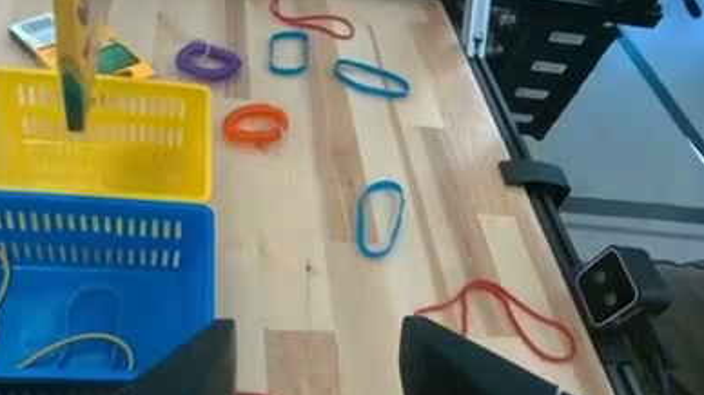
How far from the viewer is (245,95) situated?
0.515m

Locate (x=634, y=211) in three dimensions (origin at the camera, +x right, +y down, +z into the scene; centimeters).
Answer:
(86.6, 4.7, 195.2)

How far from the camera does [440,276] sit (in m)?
0.433

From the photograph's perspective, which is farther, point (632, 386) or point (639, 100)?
point (639, 100)

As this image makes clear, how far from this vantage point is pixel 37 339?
31.2cm

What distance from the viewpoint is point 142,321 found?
0.339 m

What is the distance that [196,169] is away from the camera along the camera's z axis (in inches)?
15.19

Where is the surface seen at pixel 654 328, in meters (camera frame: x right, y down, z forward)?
(0.196, 0.087, 0.406)

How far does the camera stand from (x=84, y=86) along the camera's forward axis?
295 mm

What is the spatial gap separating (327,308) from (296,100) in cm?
21.5

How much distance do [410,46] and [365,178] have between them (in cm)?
21.4

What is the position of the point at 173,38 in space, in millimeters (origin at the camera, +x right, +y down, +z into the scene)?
(-168, -149, 544)

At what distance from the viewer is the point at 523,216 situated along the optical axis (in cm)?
50.0

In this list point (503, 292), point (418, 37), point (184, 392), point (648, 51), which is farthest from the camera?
point (648, 51)

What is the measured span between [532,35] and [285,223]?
48.3 centimetres

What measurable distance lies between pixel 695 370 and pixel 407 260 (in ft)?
1.667

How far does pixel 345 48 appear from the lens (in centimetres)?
60.3

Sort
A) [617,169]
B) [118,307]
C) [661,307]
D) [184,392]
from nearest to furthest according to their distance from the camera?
[184,392]
[118,307]
[661,307]
[617,169]

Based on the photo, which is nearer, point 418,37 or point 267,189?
point 267,189

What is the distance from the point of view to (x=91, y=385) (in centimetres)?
25.6

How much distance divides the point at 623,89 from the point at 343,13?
2.081 meters

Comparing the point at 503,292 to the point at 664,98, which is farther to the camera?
the point at 664,98

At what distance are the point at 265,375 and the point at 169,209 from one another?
0.115 meters
